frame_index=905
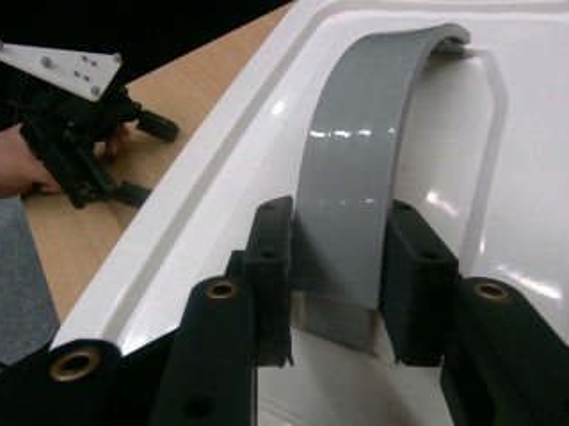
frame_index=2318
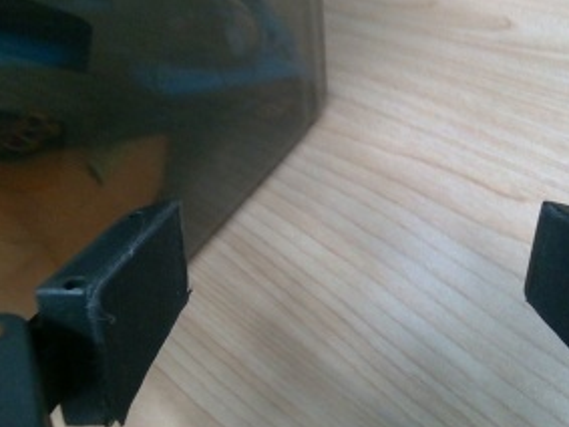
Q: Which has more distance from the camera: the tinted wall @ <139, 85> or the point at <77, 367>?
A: The tinted wall @ <139, 85>
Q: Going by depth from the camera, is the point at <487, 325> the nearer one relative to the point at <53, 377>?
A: Nope
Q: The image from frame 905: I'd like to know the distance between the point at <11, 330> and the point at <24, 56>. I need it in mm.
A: 1054 mm
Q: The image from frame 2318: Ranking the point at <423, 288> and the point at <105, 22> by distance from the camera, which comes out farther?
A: The point at <423, 288>
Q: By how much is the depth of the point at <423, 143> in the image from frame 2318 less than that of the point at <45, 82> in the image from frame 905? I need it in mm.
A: 148 mm
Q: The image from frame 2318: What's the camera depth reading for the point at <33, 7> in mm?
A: 95 mm
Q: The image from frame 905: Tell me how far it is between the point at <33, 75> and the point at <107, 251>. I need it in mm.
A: 149 mm
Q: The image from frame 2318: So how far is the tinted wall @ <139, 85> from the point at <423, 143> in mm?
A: 107 mm
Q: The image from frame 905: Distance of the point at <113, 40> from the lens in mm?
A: 568 mm
